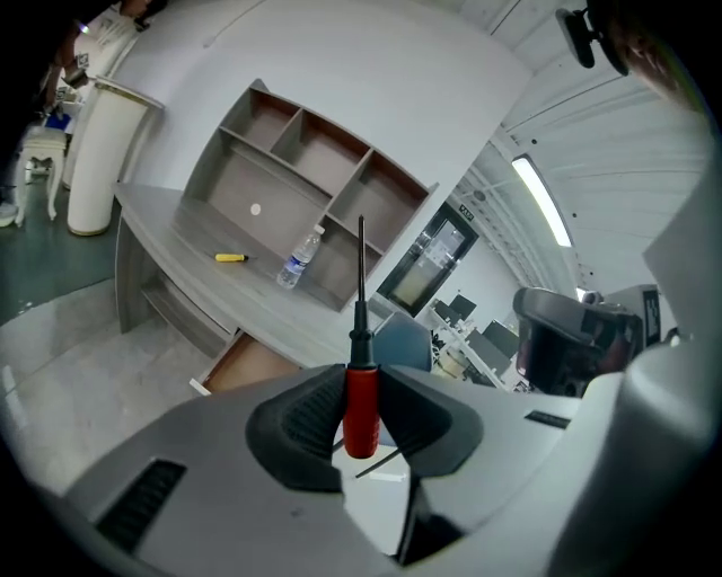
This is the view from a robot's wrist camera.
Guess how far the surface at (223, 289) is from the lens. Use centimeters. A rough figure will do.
31
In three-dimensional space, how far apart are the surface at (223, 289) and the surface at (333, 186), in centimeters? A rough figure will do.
50
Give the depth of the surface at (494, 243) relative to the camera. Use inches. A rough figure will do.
104
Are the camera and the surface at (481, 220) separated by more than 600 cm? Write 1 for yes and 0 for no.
0
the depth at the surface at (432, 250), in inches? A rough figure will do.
120
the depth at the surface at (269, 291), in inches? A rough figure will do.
17
